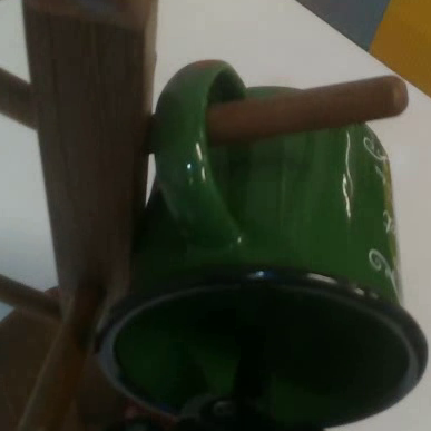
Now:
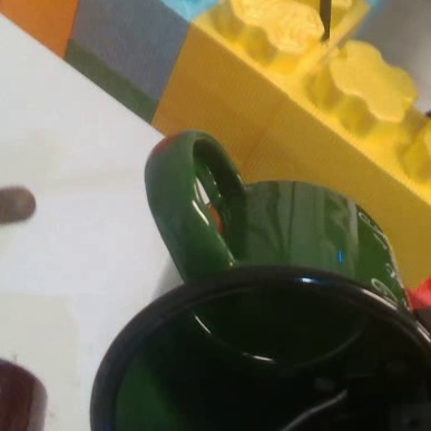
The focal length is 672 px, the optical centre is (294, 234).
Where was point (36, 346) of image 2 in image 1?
hidden
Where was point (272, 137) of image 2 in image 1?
out of view
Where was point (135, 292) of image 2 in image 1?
hidden
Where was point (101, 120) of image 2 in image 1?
[334, 59]
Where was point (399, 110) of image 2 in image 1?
out of view
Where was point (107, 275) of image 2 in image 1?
hidden
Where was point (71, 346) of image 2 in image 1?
hidden
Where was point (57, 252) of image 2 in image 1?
hidden
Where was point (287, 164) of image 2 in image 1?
out of view
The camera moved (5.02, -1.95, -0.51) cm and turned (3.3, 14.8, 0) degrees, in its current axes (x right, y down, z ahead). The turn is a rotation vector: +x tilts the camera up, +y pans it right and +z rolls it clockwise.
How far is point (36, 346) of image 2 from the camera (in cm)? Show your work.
In image 1: hidden, so can't triangulate
Estimated depth ≈ 45.6 cm
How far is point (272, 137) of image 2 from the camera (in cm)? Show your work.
In image 1: out of view, so can't triangulate
Estimated depth ≈ 92.2 cm
